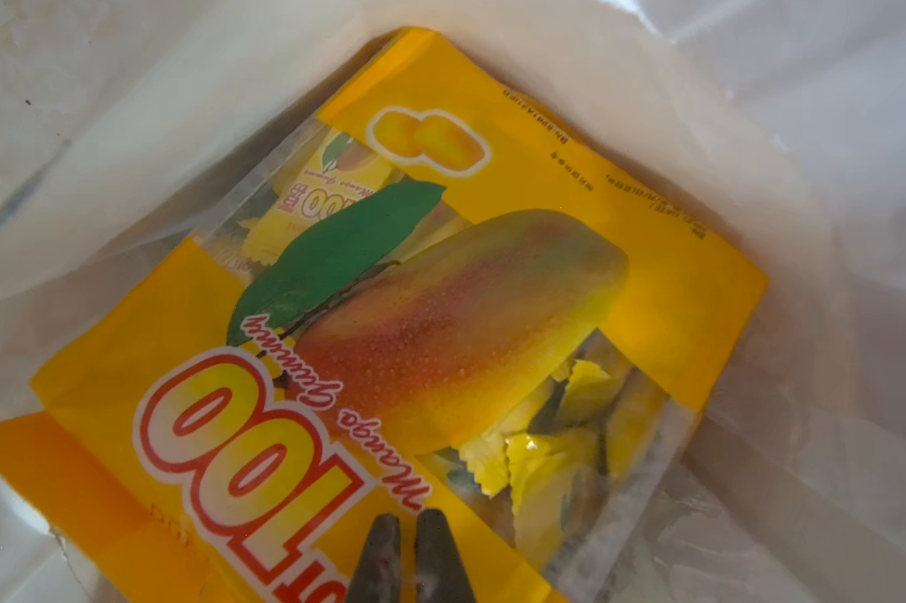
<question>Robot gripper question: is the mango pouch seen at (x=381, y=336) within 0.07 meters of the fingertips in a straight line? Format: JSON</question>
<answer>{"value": true}</answer>
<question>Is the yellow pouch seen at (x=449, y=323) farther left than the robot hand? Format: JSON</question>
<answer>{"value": false}</answer>
